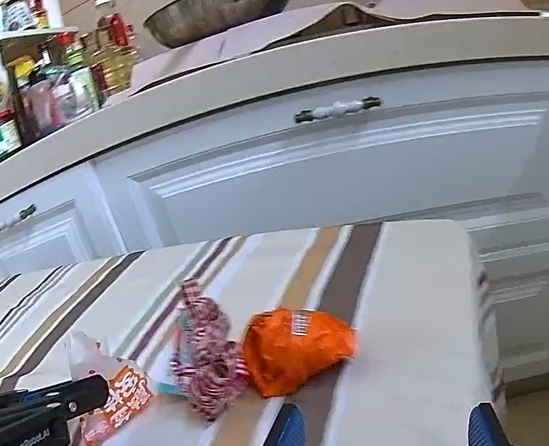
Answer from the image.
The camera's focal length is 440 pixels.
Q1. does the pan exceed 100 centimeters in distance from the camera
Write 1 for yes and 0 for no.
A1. 0

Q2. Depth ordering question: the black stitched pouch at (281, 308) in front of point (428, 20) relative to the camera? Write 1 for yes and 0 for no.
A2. Not in the image

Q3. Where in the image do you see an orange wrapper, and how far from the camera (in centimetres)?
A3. (294, 348), 21.1 centimeters

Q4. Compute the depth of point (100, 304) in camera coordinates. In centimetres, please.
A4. 41.8 centimeters

